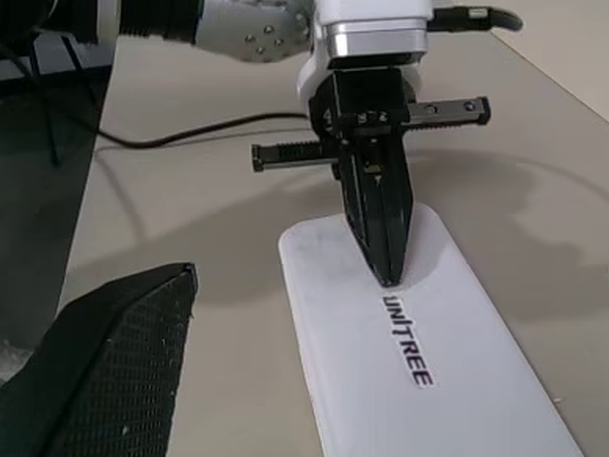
<question>Depth reading at the point at [306, 263] in mm?</question>
<answer>303</answer>
<question>The point at [331, 5] and the point at [275, 307]: which one is nearer to the camera?</question>
<answer>point at [331, 5]</answer>
<question>What distance separates the point at [300, 204] from the camera in mm?</question>
<answer>396</answer>
<question>the depth at the point at [288, 187] in mm?</question>
<answer>414</answer>
